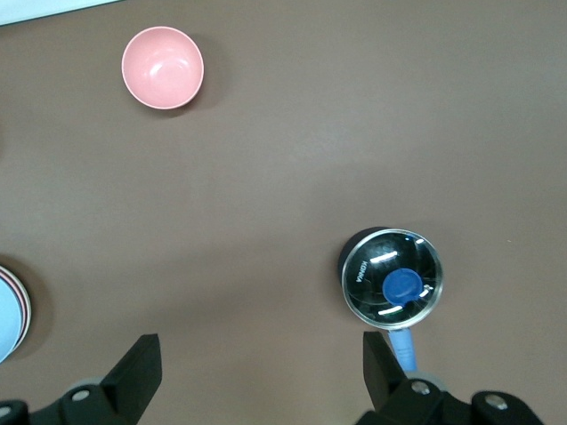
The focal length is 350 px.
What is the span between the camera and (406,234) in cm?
56.9

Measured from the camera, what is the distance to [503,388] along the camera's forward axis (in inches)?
26.70

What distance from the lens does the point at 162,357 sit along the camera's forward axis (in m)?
0.666

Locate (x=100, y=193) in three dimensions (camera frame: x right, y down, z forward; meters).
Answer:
(-0.343, -0.036, 0.643)

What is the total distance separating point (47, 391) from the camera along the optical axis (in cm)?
67.0

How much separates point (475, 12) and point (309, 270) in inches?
22.17

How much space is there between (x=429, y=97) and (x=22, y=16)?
74.1 cm

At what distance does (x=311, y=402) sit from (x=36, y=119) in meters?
0.751

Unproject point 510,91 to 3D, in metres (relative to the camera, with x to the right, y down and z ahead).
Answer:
(0.421, -0.225, 0.631)

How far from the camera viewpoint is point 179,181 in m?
0.642

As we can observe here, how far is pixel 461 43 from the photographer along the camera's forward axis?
0.624m

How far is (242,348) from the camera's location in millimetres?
667

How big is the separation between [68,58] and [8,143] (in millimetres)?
193

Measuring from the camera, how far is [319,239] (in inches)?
25.65

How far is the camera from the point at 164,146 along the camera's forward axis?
25.06 inches

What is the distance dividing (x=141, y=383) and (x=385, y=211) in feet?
1.902

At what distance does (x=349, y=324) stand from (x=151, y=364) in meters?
0.578

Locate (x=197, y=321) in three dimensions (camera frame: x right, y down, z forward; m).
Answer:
(-0.167, 0.210, 0.663)
